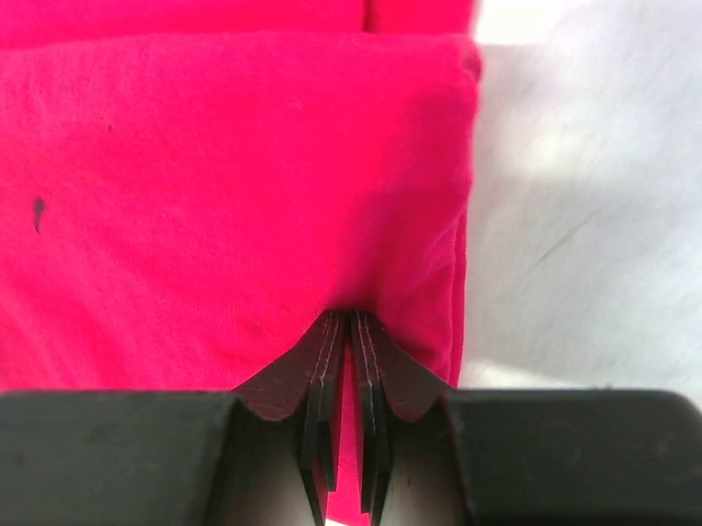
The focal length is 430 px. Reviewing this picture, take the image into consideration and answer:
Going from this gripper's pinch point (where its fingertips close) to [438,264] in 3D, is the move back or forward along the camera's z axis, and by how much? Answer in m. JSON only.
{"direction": "back", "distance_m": 0.022}

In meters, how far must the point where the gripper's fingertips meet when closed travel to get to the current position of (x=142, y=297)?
0.071

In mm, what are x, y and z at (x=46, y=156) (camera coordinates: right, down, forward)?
(-101, -35, 142)

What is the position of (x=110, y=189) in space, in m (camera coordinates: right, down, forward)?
(-0.078, -0.024, 0.141)

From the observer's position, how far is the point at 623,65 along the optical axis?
0.100 m

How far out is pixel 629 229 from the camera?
11.4cm

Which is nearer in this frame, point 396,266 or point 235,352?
point 396,266

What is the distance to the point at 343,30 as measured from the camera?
11.4cm

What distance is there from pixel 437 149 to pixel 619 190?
0.048m

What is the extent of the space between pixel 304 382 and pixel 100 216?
10.7 cm

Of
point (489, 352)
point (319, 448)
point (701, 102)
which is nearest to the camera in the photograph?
point (319, 448)

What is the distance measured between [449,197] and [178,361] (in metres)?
0.112

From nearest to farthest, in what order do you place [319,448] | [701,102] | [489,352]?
1. [319,448]
2. [701,102]
3. [489,352]

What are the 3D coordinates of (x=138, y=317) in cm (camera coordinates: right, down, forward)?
(-7.6, 2.0, 15.5)

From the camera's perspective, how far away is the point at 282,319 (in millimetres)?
141

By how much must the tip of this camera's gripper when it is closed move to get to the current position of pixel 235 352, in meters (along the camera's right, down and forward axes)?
(-0.037, 0.013, 0.001)

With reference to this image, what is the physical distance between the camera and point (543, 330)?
13.4cm

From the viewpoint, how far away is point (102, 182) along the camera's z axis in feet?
0.460

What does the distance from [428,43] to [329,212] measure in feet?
0.166

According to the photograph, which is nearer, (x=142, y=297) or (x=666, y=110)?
(x=666, y=110)

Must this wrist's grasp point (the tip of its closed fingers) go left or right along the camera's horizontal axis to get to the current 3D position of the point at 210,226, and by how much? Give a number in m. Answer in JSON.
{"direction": "left", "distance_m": 0.041}

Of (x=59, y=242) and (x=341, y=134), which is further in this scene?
(x=59, y=242)

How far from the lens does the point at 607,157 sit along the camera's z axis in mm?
109

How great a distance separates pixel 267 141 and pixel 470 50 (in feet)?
0.192

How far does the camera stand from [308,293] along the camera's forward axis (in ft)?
0.443

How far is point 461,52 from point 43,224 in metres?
0.153

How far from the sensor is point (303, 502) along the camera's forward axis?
70 mm
